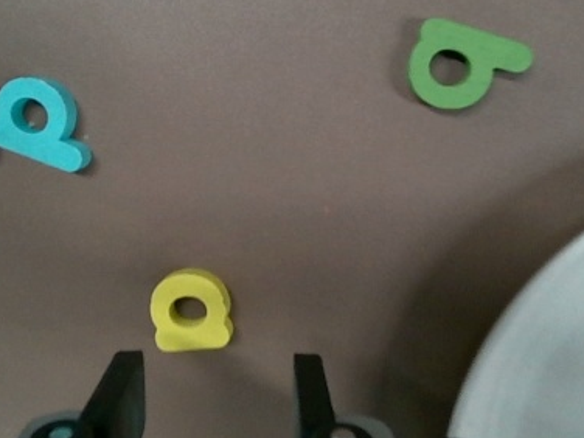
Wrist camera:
**In the camera image, which way should you move to go from the teal letter at (41, 125) toward the yellow rounded letter at (191, 309), left or right?**
right

**Suppose a gust pushed the teal letter at (41, 125) leftward in the camera's view. Would that bring it nearer to the yellow rounded letter at (191, 309) side to side?**
no

